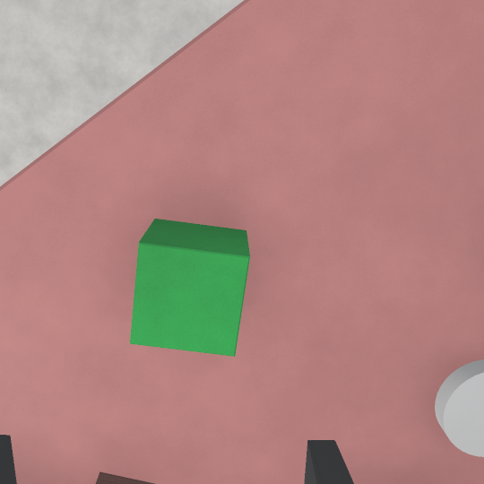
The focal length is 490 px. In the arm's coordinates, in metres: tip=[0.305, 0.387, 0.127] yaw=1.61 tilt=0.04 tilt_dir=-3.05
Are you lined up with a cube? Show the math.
Cube: pixel (190, 287)
Where the gripper would land: (192, 303)
Error right in the image ≈ -0.001 m
Error up in the image ≈ 0.008 m
Image right, in the arm's axes = (cos(yaw), sin(yaw)) = (cos(1.61), sin(1.61)) = (-0.039, 0.999)
Image up, in the arm's axes = (-sin(yaw), cos(yaw)) = (-0.999, -0.039)
Move = error right · image right + error up · image up = -0.001 · (-0.039, 0.999) + 0.008 · (-0.999, -0.039) = (-0.008, -0.001) m
Goal = tip + move = (0.305, 0.387) + (-0.008, -0.001) = (0.297, 0.386) m
Length of the move = √((-0.008)² + (-0.001)²) = 0.008 m
Lined up (within 0.02 m)? 0.008 < 0.02, so yes
